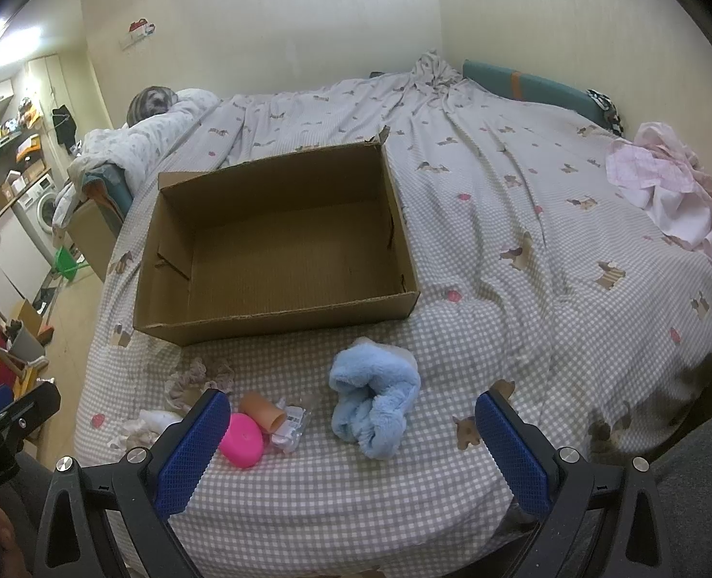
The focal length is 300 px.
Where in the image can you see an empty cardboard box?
[279, 320]

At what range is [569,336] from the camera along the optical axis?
240mm

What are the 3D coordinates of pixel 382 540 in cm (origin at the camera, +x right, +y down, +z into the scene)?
(2.0, 18.6, 16.2)

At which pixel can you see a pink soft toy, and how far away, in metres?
[243, 440], 0.215 metres

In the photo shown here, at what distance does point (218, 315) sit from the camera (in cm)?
34.2

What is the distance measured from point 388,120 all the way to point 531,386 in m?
0.893

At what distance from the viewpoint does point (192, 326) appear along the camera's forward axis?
9.72 inches

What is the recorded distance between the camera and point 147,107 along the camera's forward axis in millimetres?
765

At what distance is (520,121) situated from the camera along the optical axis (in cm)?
81.2

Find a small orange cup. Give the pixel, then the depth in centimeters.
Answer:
[262, 409], 24.1 centimeters

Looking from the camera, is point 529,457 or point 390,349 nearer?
point 529,457

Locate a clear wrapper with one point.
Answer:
[291,426]

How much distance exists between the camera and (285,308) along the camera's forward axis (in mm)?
340

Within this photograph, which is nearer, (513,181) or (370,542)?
(370,542)

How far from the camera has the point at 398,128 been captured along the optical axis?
0.782 meters

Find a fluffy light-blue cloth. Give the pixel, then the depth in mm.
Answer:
[374,404], 207 mm

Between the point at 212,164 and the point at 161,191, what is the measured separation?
48.7 centimetres

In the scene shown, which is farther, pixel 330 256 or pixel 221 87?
pixel 221 87

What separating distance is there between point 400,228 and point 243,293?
0.680 feet

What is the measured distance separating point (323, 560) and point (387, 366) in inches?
6.65

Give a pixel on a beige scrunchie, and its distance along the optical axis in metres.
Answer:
(197, 377), 0.259 metres

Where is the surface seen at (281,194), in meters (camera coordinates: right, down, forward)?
(-0.097, -0.124, 0.365)

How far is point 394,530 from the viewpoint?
16.6 cm
